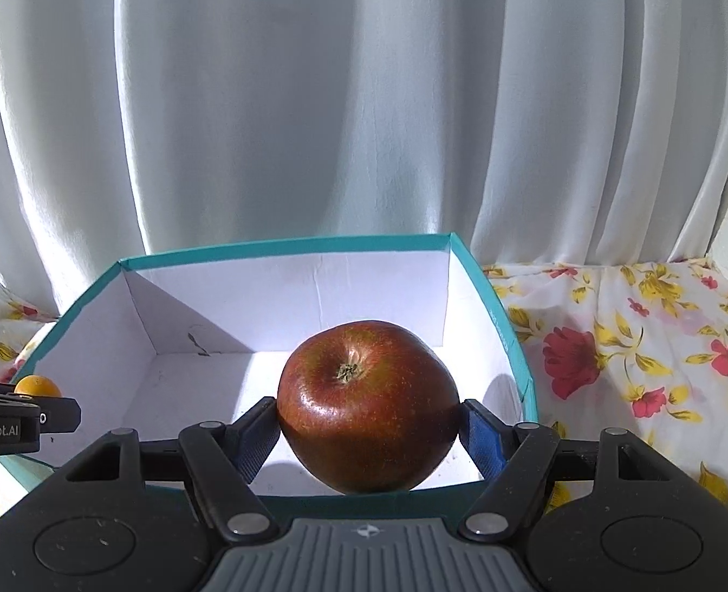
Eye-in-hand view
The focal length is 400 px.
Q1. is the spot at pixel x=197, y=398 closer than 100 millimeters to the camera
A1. no

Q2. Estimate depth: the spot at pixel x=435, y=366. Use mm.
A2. Around 127 millimeters.

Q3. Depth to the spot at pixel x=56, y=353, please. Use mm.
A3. 224 millimeters or so.

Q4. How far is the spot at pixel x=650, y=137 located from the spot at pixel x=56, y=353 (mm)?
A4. Around 585 millimeters, point to point.

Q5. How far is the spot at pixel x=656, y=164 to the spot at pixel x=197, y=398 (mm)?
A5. About 538 millimeters, straight-line.

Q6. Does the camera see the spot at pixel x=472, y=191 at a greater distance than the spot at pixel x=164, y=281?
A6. yes

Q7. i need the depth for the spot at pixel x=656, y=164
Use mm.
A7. I'd estimate 362 millimeters.

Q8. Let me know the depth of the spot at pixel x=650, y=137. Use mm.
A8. The spot at pixel x=650, y=137 sits about 338 millimeters away.

